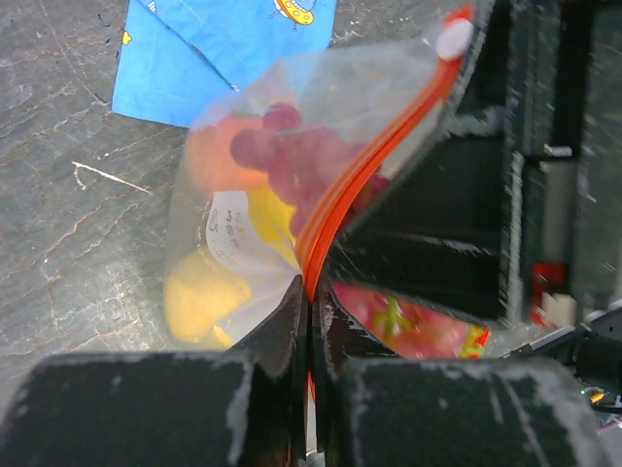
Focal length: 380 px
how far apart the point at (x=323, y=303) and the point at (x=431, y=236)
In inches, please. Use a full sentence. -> The straight-line distance between the point at (x=323, y=303) and the point at (x=431, y=236) is 1.8 inches.
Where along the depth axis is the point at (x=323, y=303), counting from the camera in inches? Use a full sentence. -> The camera sees the point at (x=323, y=303) at a depth of 4.4 inches.
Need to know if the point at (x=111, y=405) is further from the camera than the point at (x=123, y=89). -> No
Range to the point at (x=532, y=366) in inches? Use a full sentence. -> The camera is separated from the point at (x=532, y=366) by 1.3 inches.
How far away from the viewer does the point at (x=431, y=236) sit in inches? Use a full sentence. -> The range from the camera to the point at (x=431, y=236) is 5.0 inches.
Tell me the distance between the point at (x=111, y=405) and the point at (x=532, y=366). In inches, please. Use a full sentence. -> The point at (x=111, y=405) and the point at (x=532, y=366) sit about 1.4 inches from each other.
